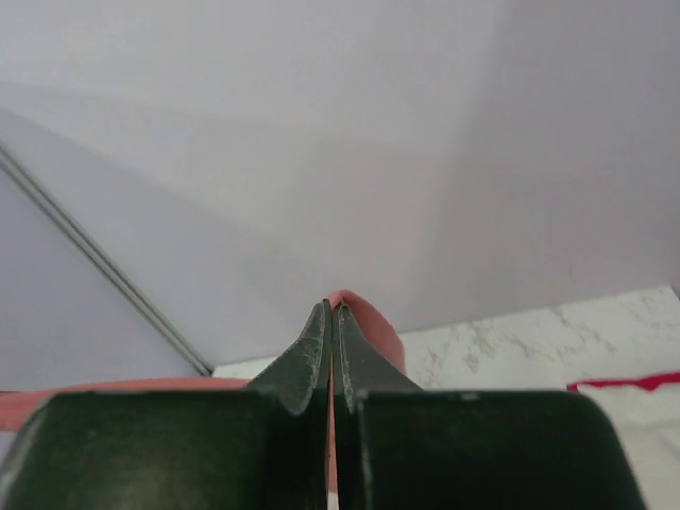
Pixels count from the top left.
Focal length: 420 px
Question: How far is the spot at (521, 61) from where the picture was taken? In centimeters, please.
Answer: Somewhere near 58.2 centimeters.

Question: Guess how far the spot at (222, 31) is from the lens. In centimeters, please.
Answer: It's about 63.6 centimeters away.

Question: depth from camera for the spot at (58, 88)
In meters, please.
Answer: Roughly 0.751 meters from the viewpoint.

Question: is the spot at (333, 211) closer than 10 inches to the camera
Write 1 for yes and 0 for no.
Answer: 0

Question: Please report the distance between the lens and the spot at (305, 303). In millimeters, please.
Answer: Approximately 976 millimeters.

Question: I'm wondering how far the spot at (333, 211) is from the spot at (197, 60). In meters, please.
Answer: ~0.347 meters

